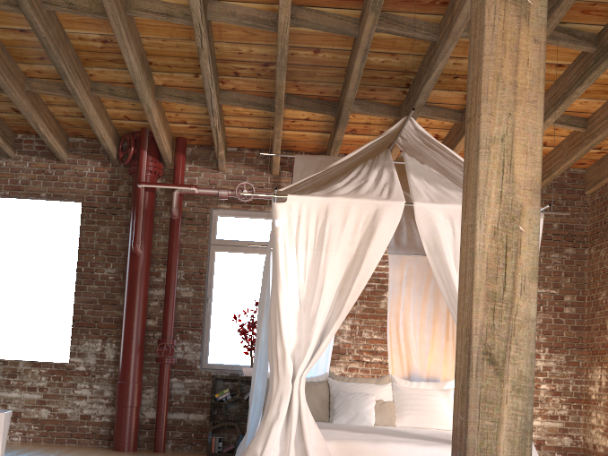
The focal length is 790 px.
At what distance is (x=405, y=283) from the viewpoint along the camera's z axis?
746cm

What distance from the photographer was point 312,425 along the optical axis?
16.8 ft

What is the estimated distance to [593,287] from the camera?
868 cm

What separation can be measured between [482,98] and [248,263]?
5429mm

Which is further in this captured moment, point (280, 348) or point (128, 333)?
point (128, 333)

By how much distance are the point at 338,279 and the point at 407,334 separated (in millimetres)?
2350

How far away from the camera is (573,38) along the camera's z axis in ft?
19.6

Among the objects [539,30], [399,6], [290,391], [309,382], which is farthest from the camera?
[309,382]

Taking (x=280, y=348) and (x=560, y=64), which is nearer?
(x=280, y=348)

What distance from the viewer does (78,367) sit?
8408mm

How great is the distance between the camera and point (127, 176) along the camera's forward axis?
8.81m

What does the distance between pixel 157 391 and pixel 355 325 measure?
227cm

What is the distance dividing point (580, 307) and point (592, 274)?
389mm

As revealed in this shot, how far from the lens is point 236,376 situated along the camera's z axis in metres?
8.18

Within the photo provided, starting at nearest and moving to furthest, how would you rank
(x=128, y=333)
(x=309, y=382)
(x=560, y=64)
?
(x=560, y=64) < (x=309, y=382) < (x=128, y=333)

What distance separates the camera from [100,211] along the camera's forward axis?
28.6 ft

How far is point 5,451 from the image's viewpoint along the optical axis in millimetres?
7475

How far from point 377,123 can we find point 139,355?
3413mm

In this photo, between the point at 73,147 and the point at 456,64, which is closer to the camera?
the point at 456,64

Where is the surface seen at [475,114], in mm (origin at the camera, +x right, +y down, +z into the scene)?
(786, -518, 3727)

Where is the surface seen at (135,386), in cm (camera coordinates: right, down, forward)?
(-175, 166, 812)

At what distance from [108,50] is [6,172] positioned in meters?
2.79

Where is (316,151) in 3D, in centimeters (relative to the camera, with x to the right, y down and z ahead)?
(13, -84, 893)
